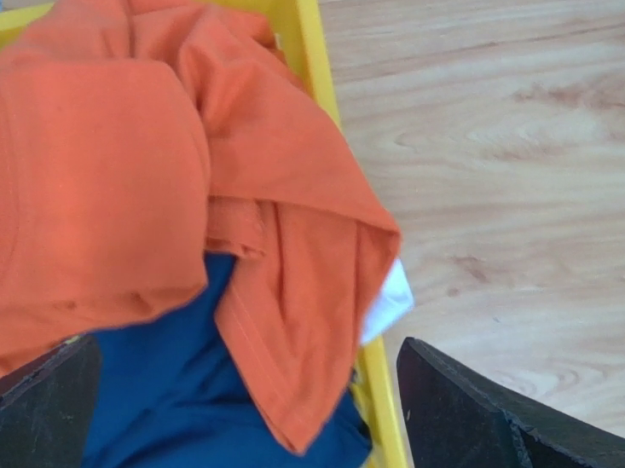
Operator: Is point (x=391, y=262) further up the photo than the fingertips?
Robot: yes
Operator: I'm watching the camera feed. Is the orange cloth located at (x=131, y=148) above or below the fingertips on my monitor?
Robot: above
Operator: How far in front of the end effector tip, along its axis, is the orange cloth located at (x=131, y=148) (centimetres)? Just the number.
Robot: 10.9
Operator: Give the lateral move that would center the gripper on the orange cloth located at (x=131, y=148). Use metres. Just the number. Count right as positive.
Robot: -0.050
